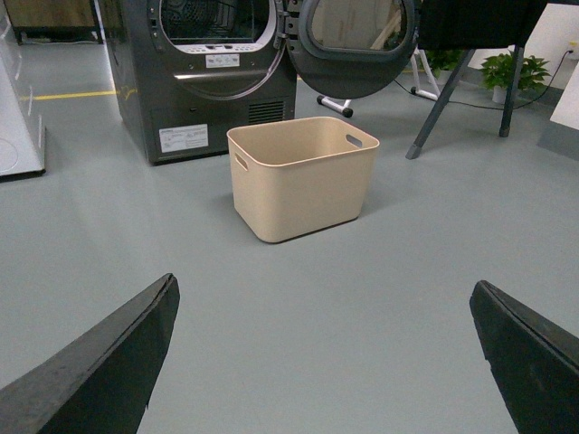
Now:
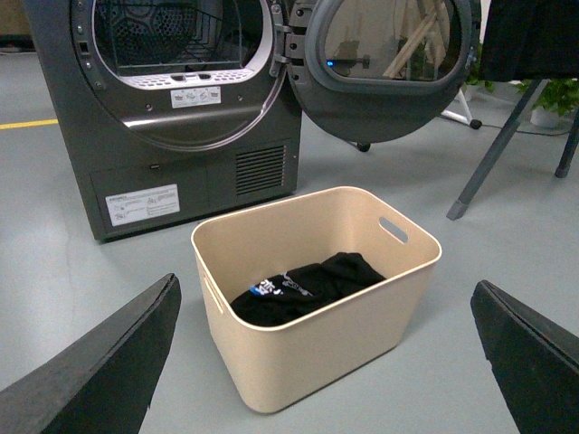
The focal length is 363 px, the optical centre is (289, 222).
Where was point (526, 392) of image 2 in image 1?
on the gripper
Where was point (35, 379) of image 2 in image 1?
on the gripper
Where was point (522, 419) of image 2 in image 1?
on the gripper
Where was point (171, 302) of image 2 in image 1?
on the gripper
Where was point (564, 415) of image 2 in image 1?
on the gripper
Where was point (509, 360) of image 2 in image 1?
on the gripper
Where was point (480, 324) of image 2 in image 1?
on the gripper
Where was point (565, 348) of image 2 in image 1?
on the gripper
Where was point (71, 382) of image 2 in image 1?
on the gripper
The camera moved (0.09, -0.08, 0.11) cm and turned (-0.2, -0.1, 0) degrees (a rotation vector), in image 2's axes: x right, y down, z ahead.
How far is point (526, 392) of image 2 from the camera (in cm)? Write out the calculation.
Match in image 1: it moves with the camera, so can't triangulate
Depth by eye ~ 8.0 cm
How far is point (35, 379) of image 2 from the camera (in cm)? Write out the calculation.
Match in image 1: it moves with the camera, so can't triangulate
Depth by eye ~ 6.1 cm
